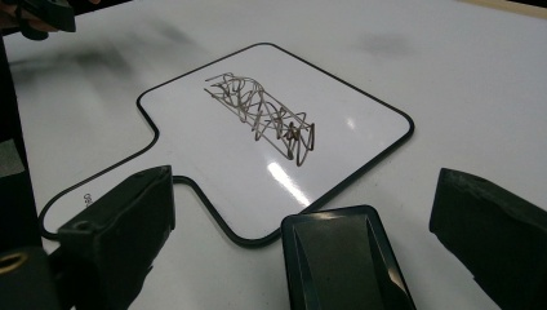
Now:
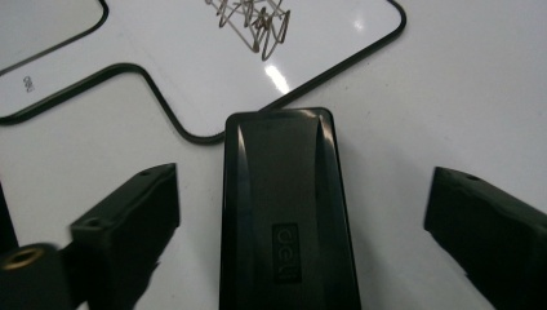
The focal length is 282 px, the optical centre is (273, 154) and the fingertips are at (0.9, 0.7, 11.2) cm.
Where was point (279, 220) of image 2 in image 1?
out of view
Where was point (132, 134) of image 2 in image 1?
[183, 242]
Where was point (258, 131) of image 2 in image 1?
[312, 229]
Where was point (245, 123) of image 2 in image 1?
[299, 223]
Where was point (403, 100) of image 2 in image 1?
[430, 192]
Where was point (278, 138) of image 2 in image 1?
[332, 236]
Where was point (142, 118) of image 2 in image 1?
[192, 225]
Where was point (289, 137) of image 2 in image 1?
[342, 234]
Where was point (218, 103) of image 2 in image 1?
[263, 207]
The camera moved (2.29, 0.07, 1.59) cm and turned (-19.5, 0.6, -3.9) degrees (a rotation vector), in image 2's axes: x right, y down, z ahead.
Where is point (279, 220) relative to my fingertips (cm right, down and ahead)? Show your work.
Same point in image 1: out of view, so can't triangulate
Depth by eye ~ 10.7 cm
Right of the camera = (x - centre x) * depth / focal length = (279 - 273) * 10.7 / 282 = 0.2 cm
Down from the camera = (y - centre y) * depth / focal length = (220 - 154) * 10.7 / 282 = 2.5 cm
Offset = (right, down, depth) - fingertips = (0.2, 2.5, 10.7) - (0.9, 0.7, 11.2) = (-0.7, 1.8, -0.5) cm
Between the fingers? maybe
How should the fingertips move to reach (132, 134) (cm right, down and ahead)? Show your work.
Same point in image 1: (183, 242)
Lens distortion: small
With the camera's turn undone = (183, 242) rotated by (19.5, -0.6, 3.9) degrees = (181, 137)
Shift in x = 181 - 132 = 49 px
Pixels from centre = 181 - 273 = -92 px
Depth = (focal length * move right - pixels from centre * move ahead) / shift = (282 * 2.29 - (-92) * 1.59) / 49 = (645.78 - (-146.28)) / 49 = 792.06 / 49 = 16.2 cm
Right of the camera = (x - centre x) * depth / focal length = (132 - 273) * 16.2 / 282 = -8.1 cm
Down from the camera = (y - centre y) * depth / focal length = (134 - 154) * 16.2 / 282 = -1.1 cm
Offset = (right, down, depth) - fingertips = (-8.1, -1.1, 16.2) - (0.9, 0.7, 11.2) = (-9.0, -1.8, 5.0) cm
Between the fingers? no
